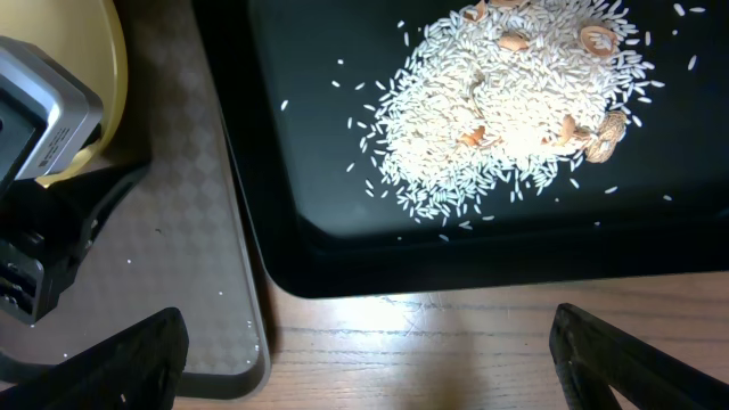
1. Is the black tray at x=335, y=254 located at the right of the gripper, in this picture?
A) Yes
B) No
B) No
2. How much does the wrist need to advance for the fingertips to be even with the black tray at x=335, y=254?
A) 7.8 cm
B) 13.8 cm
B) 13.8 cm
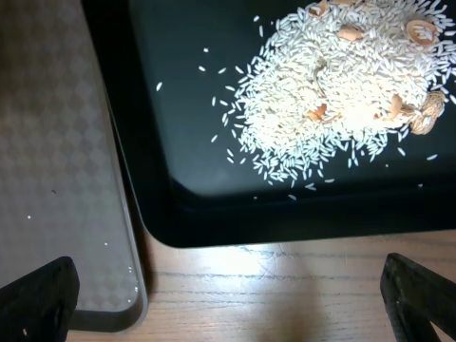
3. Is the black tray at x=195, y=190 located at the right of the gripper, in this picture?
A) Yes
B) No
B) No
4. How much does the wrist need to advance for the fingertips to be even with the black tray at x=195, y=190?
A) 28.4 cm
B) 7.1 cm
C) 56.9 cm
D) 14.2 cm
D) 14.2 cm
